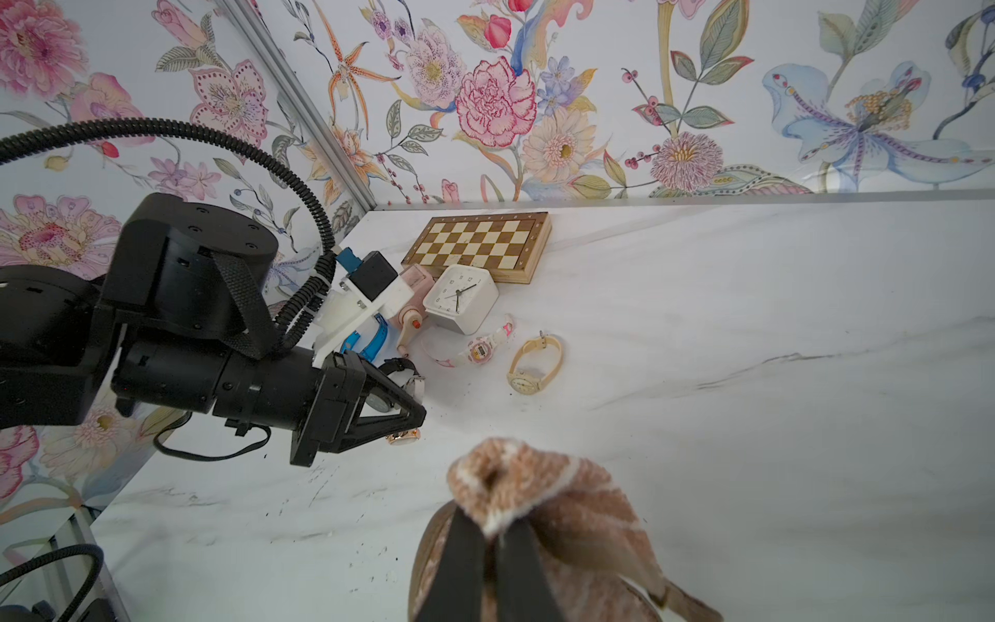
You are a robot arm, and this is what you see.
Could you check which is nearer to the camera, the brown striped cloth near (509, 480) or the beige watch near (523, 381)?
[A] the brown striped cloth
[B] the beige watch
[A] the brown striped cloth
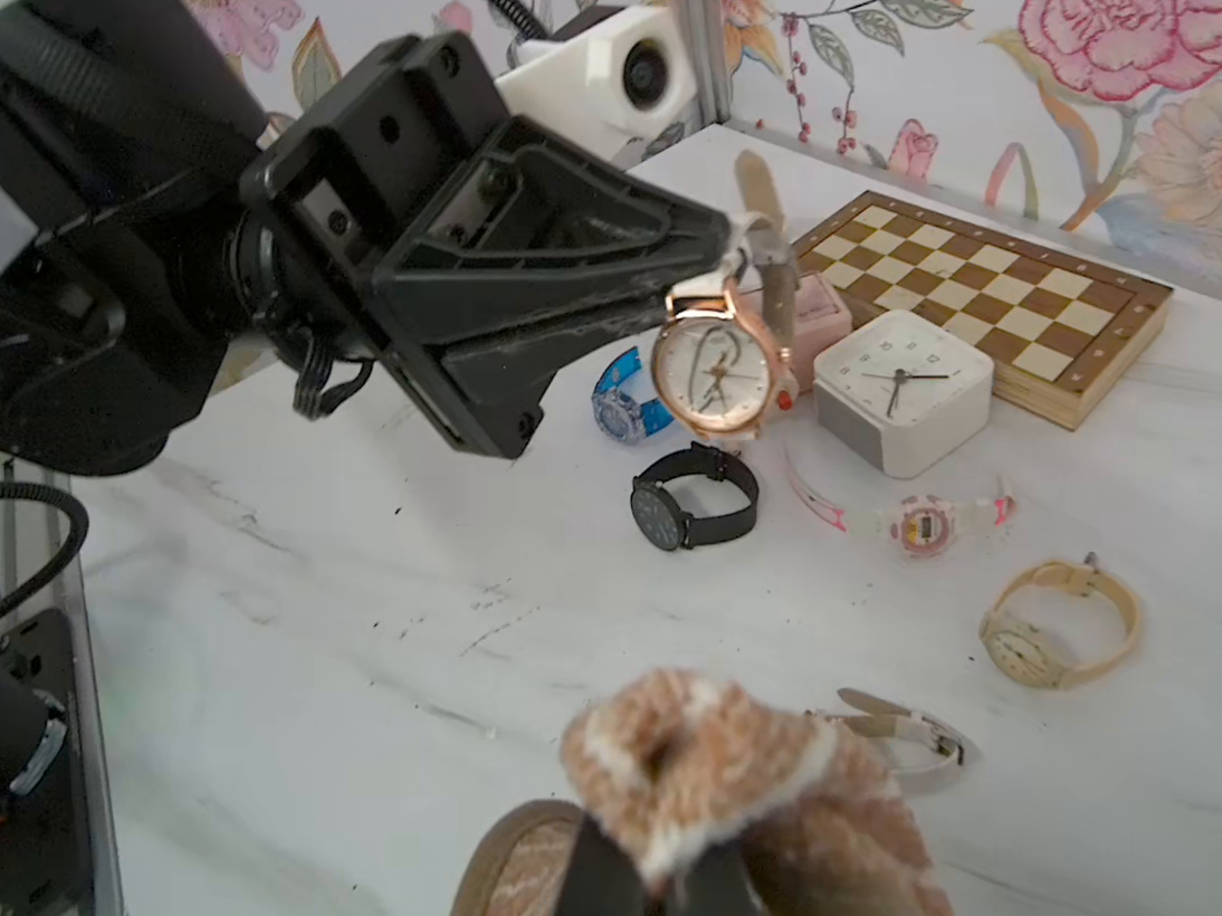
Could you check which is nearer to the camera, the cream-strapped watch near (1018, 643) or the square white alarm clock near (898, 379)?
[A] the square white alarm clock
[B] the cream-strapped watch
[B] the cream-strapped watch
